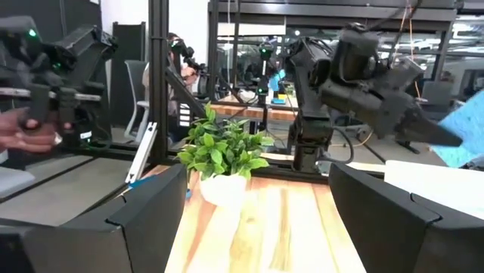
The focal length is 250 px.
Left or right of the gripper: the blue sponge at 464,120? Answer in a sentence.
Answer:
In the photo, the blue sponge at 464,120 is found to the right of the gripper.
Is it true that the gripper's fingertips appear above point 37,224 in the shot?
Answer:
Yes.
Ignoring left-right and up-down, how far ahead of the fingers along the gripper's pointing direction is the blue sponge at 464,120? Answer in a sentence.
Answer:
The remaining forward travel before the fingers are even with the blue sponge at 464,120 is 21.6 centimeters.
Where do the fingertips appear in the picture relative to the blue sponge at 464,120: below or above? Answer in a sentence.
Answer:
The fingertips appear below the blue sponge at 464,120 in the picture.
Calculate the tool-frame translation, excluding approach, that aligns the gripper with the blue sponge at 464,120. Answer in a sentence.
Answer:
To line the gripper up with the blue sponge at 464,120 in its own frame, it should move 28.9 centimeters to the right and 4.3 centimeters down.
